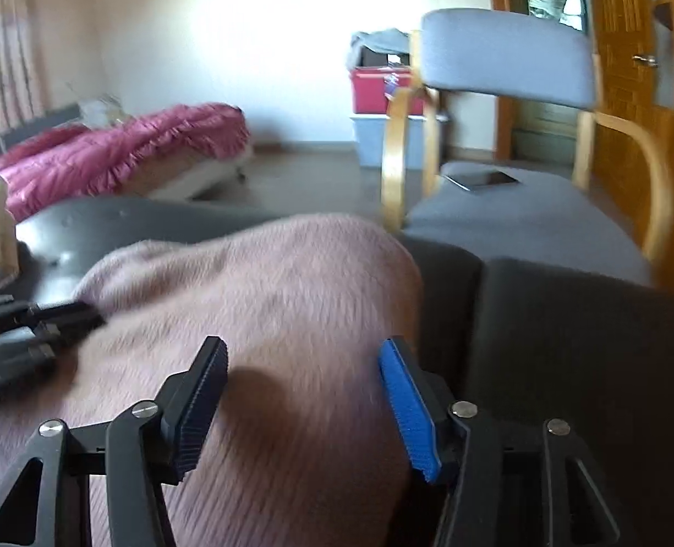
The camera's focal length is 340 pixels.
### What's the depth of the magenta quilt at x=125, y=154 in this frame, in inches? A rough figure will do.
44 in

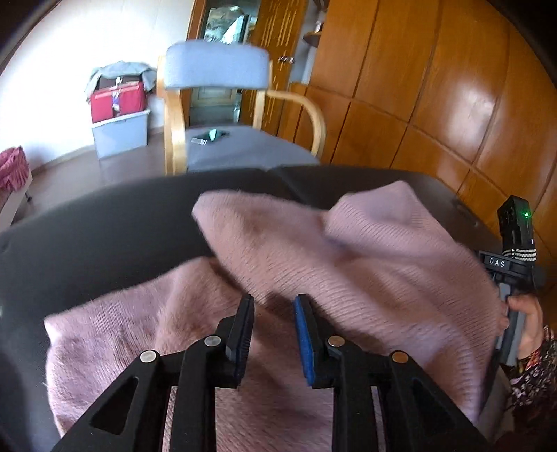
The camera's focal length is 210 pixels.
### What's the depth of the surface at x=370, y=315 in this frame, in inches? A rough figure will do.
4 in

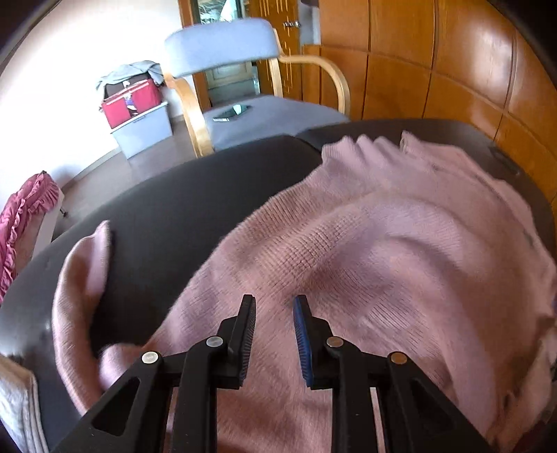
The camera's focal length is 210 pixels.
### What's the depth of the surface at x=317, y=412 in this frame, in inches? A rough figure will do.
4 in

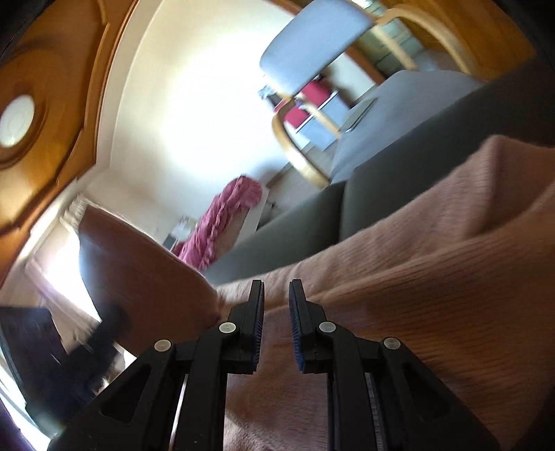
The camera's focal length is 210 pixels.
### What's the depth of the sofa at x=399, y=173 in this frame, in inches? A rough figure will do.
7 in

